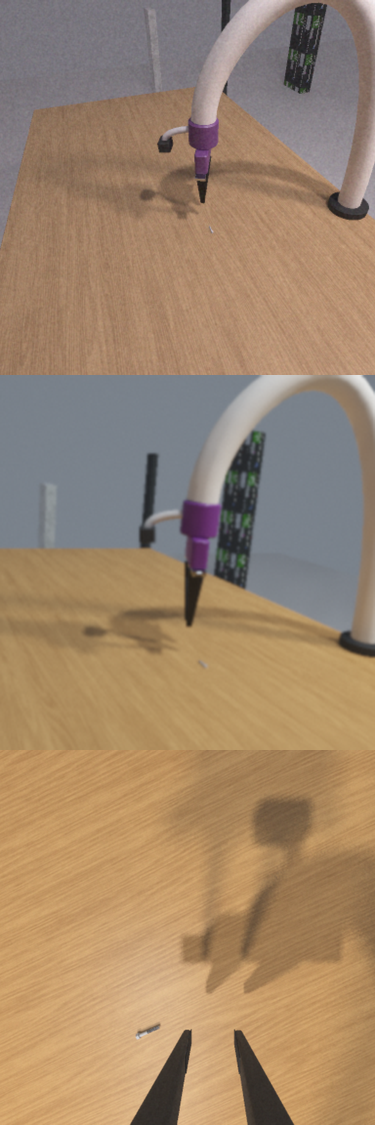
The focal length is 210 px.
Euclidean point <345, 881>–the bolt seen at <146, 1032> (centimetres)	22.0
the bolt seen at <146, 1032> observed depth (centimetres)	19.0
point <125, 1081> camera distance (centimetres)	20.1
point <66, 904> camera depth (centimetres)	19.0
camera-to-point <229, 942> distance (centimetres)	17.8
